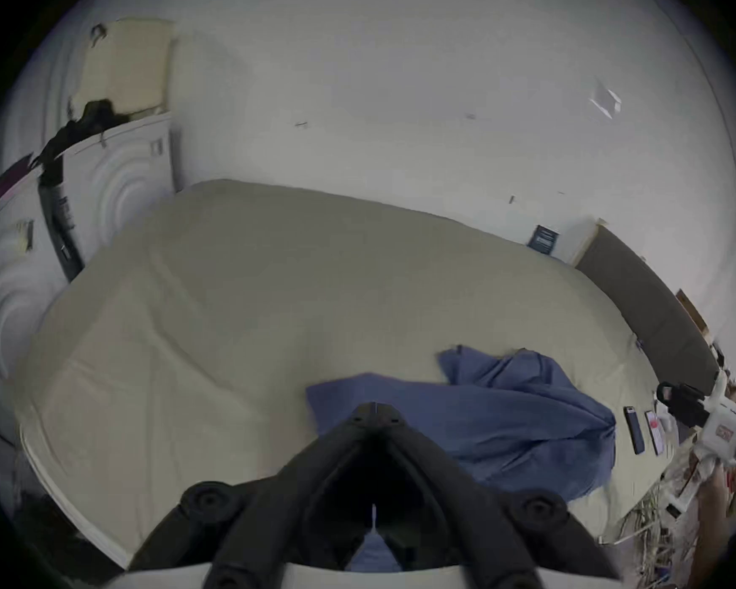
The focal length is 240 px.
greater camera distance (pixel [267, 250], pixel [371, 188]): pixel [371, 188]
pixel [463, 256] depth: 72.7 centimeters
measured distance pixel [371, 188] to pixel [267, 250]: 65.0 centimeters
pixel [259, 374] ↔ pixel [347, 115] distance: 96.8 centimeters
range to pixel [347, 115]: 79.4 centimeters
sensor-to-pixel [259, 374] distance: 30.4 centimeters
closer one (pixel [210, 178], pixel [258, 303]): pixel [258, 303]
